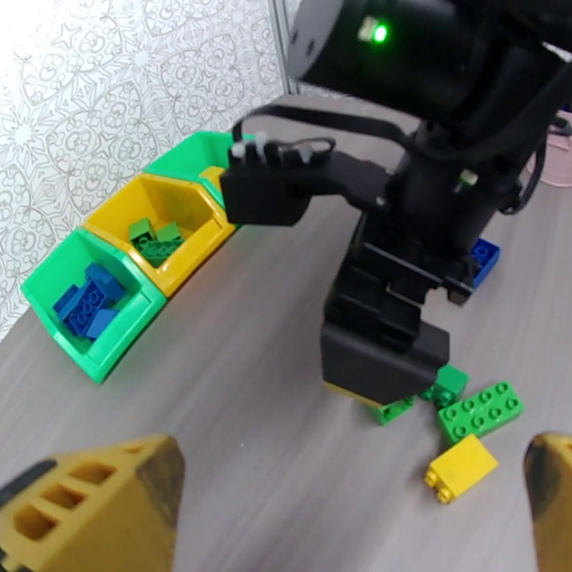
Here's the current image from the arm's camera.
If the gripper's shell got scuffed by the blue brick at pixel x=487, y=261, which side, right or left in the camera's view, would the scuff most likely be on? Right.
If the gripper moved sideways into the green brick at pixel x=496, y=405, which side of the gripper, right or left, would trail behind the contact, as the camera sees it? Left.
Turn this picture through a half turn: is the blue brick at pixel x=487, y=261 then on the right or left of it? Left.
